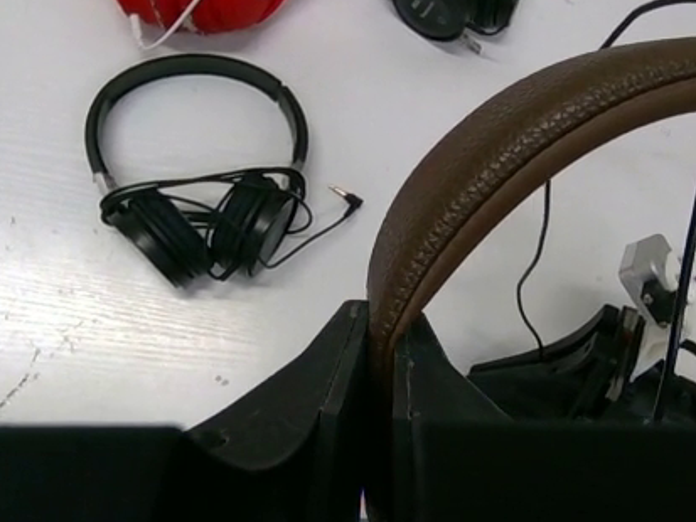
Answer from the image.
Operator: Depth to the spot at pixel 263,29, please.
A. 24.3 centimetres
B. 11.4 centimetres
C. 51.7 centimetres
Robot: C. 51.7 centimetres
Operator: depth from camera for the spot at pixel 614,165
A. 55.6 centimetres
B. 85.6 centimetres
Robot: A. 55.6 centimetres
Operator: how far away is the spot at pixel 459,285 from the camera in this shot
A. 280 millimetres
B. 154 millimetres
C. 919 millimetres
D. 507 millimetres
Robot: D. 507 millimetres
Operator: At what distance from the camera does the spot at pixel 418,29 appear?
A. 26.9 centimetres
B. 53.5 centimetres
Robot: B. 53.5 centimetres
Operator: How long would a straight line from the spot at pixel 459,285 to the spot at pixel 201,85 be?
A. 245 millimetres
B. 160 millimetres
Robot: A. 245 millimetres
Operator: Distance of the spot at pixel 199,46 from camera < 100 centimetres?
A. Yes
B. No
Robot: A. Yes
